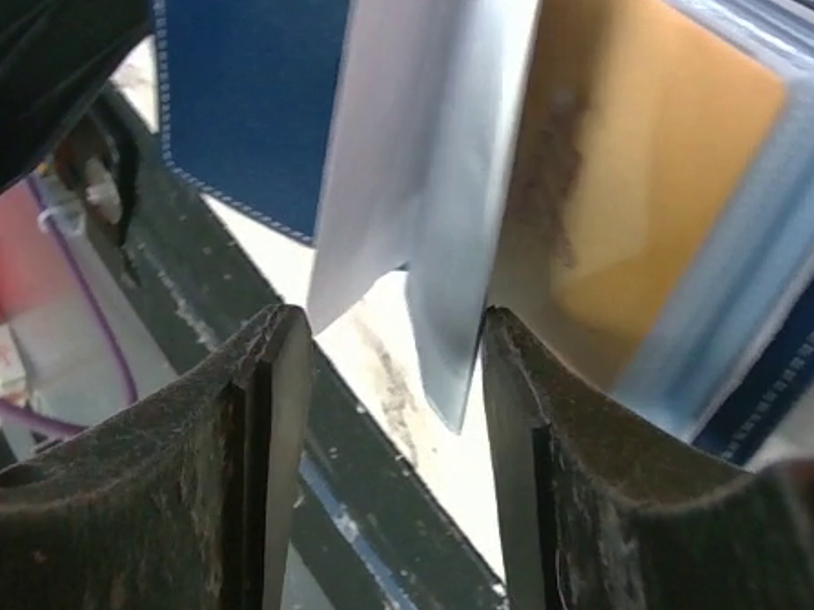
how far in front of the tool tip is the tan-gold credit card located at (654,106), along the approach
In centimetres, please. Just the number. 1.0
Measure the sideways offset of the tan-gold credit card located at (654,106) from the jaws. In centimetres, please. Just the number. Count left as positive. -4.1
